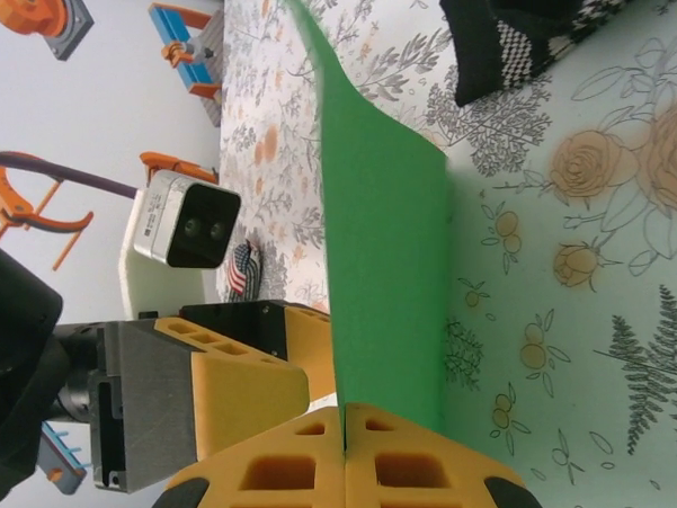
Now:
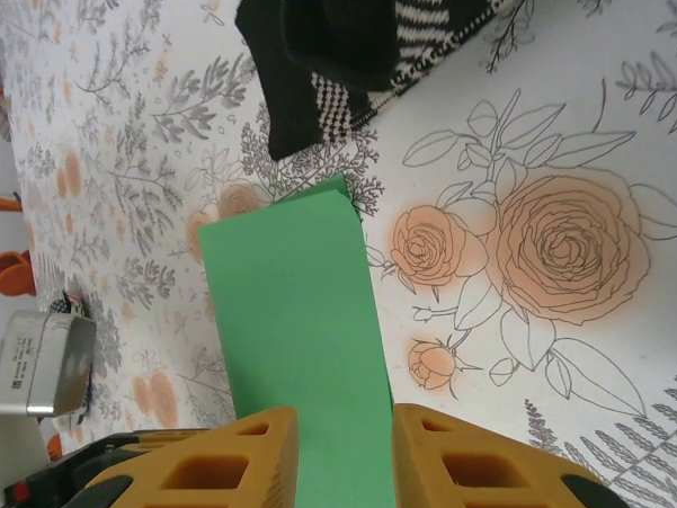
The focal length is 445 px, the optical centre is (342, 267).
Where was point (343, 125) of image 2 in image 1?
[523, 71]
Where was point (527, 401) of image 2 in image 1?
[662, 286]
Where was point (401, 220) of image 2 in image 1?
[564, 145]
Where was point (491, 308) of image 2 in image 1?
[637, 209]
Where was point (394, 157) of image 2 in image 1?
[565, 94]
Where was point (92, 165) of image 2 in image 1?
[289, 134]
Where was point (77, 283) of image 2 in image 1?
[256, 235]
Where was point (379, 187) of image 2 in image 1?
[547, 121]
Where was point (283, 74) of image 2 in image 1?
[475, 38]
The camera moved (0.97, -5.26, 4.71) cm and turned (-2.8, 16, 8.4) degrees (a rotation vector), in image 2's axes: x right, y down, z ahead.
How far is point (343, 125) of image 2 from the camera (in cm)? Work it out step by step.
In image 1: (523, 71)
Lens distortion: small
Without the rotation = (523, 71) rotated by (2.8, -16, -8.4) degrees = (363, 43)
Disparity in y = 43 − 125 = -82 px
Pixels from centre = 43 − 267 = -224 px
Depth = (focal length × move down − pixels from centre × move ahead) / disparity = (445 × (-5.26) − (-224) × 4.71) / (-82) = (-2340.7 − (-1055.04)) / (-82) = -1285.66 / (-82) = 15.7 cm
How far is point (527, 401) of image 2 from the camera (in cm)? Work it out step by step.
In image 1: (662, 286)
Lens distortion: small
Without the rotation = (662, 286) rotated by (2.8, -16, -8.4) degrees = (500, 231)
Disparity in y = 231 − 401 = -170 px
Pixels from centre = 231 − 267 = -36 px
Depth = (focal length × move down − pixels from centre × move ahead) / disparity = (445 × (-5.26) − (-36) × 4.71) / (-170) = (-2340.7 − (-169.56)) / (-170) = -2171.14 / (-170) = 12.8 cm
